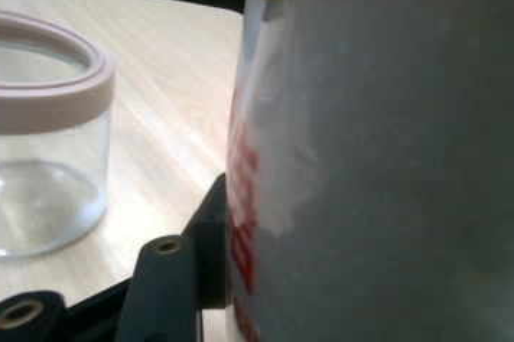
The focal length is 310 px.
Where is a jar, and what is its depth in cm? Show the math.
Pixel: (46, 68)
Edge pixels: (48, 23), (48, 250)
Apparent size = 250 - 23 = 227 px
True size ≈ 11.1 cm
Depth = focal length * true size / apparent size = 310 * 11.1 / 227 = 15.2 cm
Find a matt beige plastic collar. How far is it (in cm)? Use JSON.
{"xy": [28, 107], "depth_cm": 10.7}
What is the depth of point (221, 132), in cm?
30.2
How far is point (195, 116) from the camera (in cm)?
30.7
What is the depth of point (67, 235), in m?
0.161
